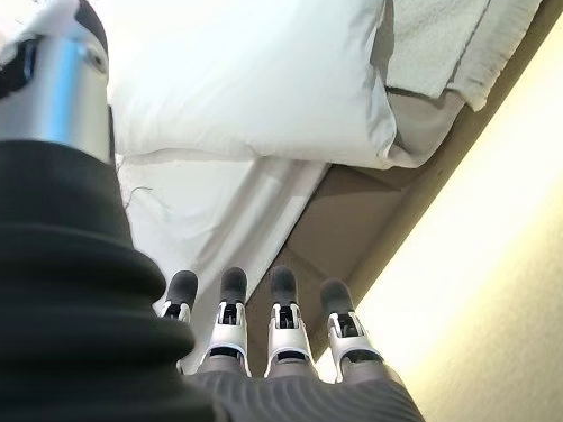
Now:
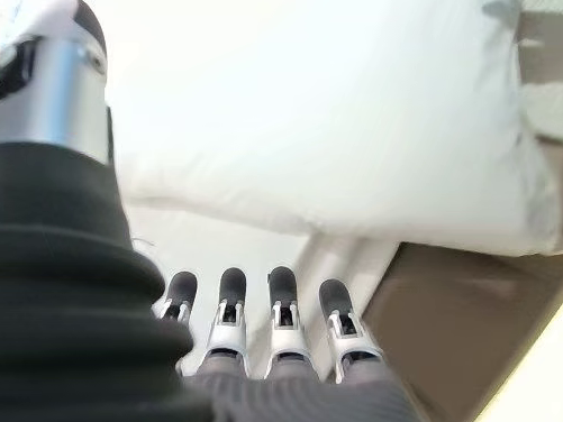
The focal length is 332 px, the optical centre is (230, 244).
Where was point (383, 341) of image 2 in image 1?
[303, 244]
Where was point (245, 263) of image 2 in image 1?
[212, 189]
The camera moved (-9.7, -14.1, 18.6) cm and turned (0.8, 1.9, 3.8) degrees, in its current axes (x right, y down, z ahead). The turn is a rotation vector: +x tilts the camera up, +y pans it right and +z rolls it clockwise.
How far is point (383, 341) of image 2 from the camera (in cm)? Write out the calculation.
Same point in image 1: (303, 244)
Lens distortion: small
With the camera's turn undone = (303, 244) rotated by (-0.8, -1.9, -3.8) degrees = (292, 244)
Shift in y = 244 - 341 = -97 px
Pixels from centre = 244 - 244 = 0 px
Depth = (focal length × move down - pixels from centre × move ahead) / shift = (332 × (-14.1) - 0 × 18.6) / (-97) = (-4681.2 - 0) / (-97) = -4681.2 / (-97) = 48.3 cm
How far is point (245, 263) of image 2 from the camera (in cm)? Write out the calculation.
Same point in image 1: (212, 189)
Lens distortion: small
With the camera's turn undone = (212, 189) rotated by (-0.8, -1.9, -3.8) degrees = (198, 195)
Shift in y = 195 - 263 = -68 px
Pixels from centre = 195 - 244 = -49 px
Depth = (focal length × move down - pixels from centre × move ahead) / shift = (332 × (-14.1) - (-49) × 18.6) / (-68) = (-4681.2 - (-911.4)) / (-68) = -3769.8 / (-68) = 55.4 cm
